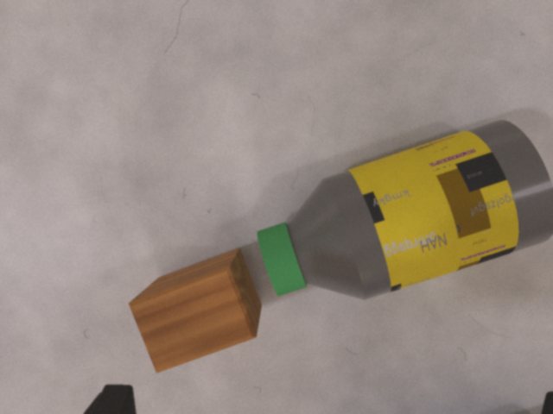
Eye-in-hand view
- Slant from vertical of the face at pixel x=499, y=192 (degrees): 85°
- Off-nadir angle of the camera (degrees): 5°
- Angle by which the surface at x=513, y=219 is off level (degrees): 18°
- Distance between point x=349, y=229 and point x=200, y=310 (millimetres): 67 millimetres
